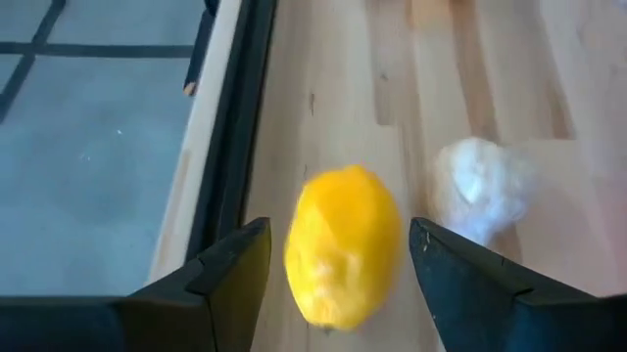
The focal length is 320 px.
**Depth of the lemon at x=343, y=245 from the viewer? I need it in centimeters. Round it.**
11

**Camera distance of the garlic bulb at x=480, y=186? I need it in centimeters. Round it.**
13

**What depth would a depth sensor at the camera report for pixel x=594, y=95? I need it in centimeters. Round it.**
18

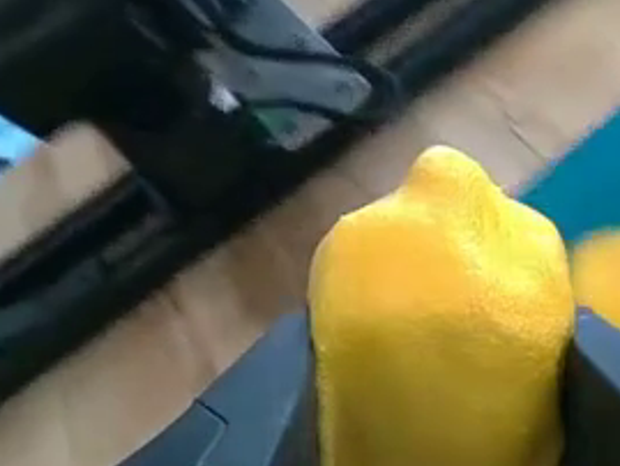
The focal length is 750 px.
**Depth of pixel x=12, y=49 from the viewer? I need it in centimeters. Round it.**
27

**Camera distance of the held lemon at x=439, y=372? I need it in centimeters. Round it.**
9

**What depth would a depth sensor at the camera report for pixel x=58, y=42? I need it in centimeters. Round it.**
27

